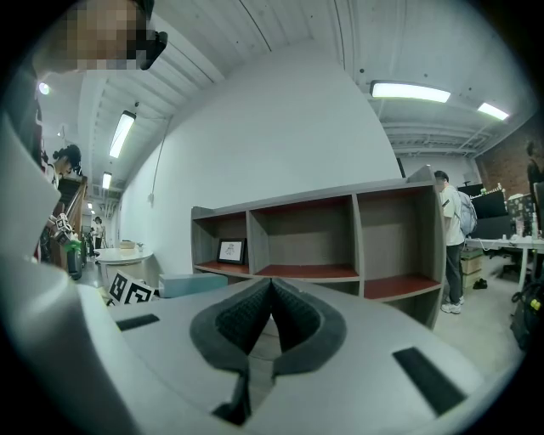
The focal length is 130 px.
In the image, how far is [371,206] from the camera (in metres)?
0.358

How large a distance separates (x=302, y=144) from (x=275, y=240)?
41.6 centimetres

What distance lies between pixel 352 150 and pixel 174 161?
1333 millimetres

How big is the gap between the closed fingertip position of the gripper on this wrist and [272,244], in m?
0.381

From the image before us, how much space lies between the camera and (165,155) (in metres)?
1.081

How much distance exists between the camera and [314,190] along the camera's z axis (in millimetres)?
458

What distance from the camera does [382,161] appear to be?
1.204ft

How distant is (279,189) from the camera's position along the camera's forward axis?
51.8 cm

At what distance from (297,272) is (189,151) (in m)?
1.113

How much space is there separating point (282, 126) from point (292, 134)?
0.083 meters

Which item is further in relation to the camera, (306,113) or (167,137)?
(167,137)

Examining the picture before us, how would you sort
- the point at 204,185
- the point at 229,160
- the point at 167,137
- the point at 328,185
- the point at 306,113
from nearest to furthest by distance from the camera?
the point at 328,185, the point at 306,113, the point at 229,160, the point at 204,185, the point at 167,137

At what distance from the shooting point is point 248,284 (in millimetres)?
94

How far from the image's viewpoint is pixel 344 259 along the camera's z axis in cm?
38.0

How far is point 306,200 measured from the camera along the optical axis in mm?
338

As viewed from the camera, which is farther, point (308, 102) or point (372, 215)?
point (308, 102)

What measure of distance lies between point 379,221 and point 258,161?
54.7cm

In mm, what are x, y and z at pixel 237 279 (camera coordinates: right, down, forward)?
(-139, 261, 479)

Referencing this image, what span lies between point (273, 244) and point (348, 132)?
547 millimetres

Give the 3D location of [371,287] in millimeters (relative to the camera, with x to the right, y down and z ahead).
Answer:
(290, 209, 287)

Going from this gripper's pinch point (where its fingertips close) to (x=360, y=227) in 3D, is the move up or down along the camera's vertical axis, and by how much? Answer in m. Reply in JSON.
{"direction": "up", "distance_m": 0.025}

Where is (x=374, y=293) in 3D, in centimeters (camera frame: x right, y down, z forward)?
(27.1, 20.6, 25.3)

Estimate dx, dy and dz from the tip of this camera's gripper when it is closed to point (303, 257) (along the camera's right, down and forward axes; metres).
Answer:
(0.121, 0.097, 0.328)

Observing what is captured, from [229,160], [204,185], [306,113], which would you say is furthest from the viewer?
[204,185]

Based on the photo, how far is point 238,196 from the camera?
59.9cm

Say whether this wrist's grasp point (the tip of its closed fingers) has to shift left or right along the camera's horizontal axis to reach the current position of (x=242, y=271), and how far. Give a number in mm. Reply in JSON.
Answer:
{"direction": "left", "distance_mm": 93}
